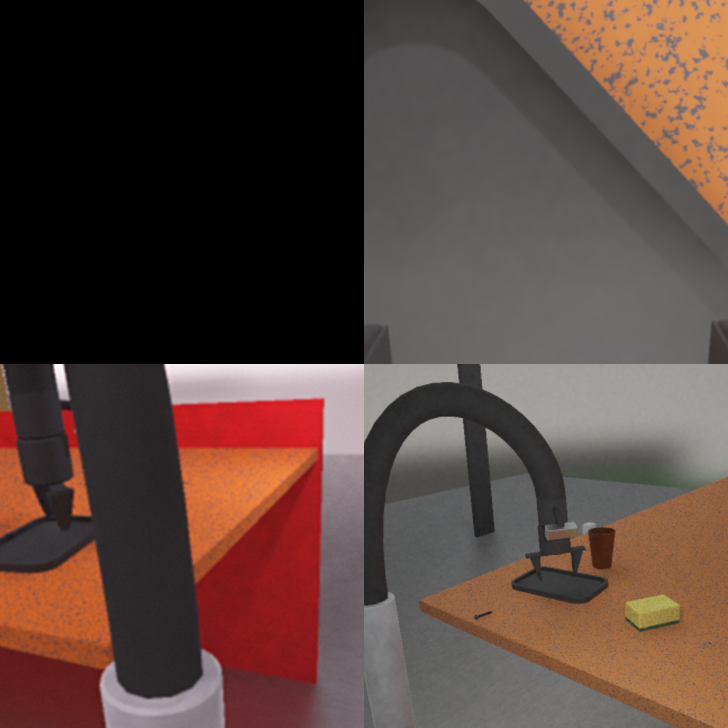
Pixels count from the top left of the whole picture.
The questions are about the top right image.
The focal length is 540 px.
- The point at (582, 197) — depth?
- about 14.4 centimetres
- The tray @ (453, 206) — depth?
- about 14.5 centimetres
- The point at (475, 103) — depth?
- about 13.9 centimetres
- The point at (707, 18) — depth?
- about 13.6 centimetres
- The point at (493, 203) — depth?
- about 14.5 centimetres
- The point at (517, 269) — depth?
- about 14.9 centimetres
